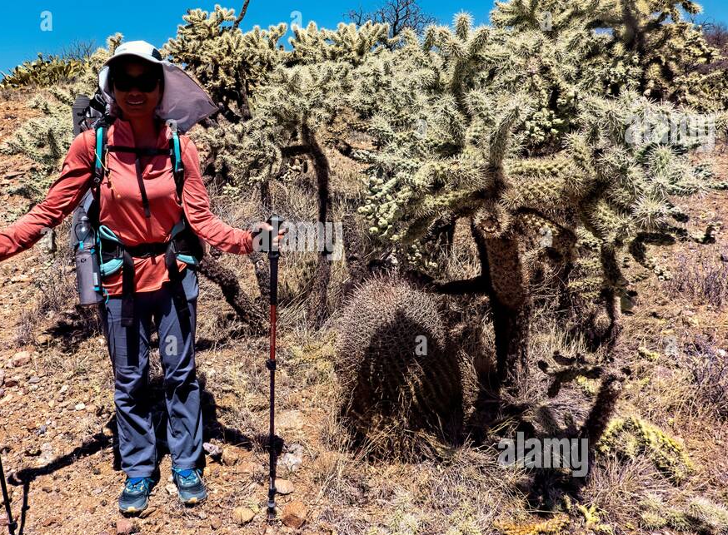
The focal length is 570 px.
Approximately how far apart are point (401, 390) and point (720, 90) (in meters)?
7.41

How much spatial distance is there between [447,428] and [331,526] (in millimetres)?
978

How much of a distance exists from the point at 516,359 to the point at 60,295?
4.27m

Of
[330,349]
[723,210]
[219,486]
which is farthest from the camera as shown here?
[723,210]

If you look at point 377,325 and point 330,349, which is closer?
point 377,325

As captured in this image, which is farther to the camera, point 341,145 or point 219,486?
point 341,145

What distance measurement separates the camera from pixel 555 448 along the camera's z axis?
344 cm

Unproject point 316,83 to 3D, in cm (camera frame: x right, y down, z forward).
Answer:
(-42, -161, 496)

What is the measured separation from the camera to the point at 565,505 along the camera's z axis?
10.4 ft

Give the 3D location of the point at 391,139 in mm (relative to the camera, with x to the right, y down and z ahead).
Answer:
(197, -1002, 4499)

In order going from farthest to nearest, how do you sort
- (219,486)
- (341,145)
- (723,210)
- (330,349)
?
1. (723,210)
2. (341,145)
3. (330,349)
4. (219,486)

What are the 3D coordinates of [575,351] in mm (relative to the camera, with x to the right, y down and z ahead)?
(1532, 621, 4369)

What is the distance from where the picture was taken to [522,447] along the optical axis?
3484mm

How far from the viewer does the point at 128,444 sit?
3118 mm

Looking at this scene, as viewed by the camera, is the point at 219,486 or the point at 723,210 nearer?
the point at 219,486

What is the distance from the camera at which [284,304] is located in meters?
5.29

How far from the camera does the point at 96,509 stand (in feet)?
10.1

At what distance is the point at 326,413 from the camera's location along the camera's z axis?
3881 mm

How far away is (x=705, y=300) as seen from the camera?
513cm

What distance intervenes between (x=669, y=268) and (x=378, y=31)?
442 centimetres

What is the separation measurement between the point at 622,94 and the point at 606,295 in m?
1.25

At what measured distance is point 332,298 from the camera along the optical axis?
5099mm

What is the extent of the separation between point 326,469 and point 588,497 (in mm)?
1441
